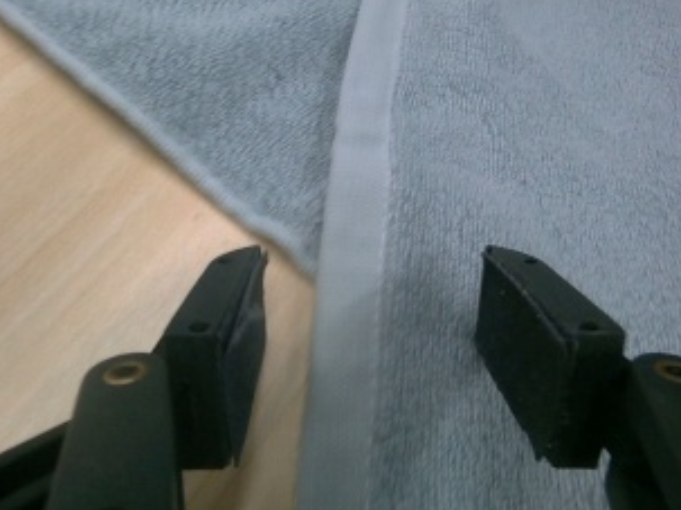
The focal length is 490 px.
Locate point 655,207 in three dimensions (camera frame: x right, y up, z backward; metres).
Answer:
(0.093, 0.014, -0.146)

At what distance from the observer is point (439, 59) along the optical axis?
166 millimetres

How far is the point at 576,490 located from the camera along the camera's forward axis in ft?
0.300

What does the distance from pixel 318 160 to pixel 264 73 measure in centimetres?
3.6

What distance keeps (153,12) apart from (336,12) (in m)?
0.061

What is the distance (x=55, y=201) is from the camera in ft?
0.376

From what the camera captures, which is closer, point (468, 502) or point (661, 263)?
point (468, 502)

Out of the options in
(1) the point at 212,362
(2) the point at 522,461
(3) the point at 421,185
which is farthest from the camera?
(3) the point at 421,185

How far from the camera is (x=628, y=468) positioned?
6.7 cm

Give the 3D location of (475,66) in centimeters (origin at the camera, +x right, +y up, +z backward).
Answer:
(4.6, 6.5, -16.8)

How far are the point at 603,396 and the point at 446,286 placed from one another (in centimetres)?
4.2

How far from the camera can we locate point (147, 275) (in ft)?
0.368

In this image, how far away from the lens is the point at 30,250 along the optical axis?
10.7 cm

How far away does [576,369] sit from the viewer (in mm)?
69

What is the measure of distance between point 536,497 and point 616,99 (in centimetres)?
14.4

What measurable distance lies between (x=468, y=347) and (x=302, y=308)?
3.6cm

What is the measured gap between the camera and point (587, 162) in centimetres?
15.4

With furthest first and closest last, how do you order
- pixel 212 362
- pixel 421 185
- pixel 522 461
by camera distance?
1. pixel 421 185
2. pixel 522 461
3. pixel 212 362

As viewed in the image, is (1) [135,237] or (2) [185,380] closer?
(2) [185,380]

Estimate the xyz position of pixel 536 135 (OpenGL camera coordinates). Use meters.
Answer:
(0.063, 0.038, -0.159)

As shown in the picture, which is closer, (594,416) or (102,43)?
(594,416)

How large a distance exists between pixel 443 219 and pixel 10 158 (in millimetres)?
107

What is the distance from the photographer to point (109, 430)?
0.054 metres
